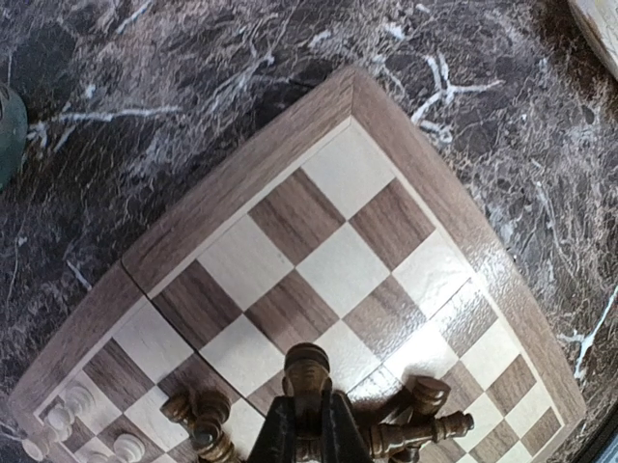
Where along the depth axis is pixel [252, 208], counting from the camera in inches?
Looks like 5.4in.

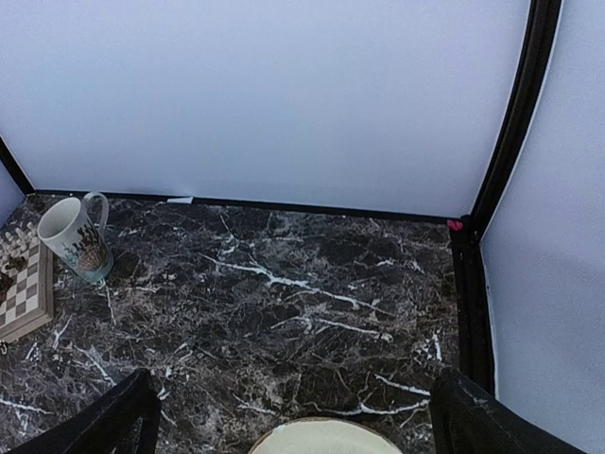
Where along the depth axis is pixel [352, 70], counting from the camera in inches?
Looks like 15.8in.

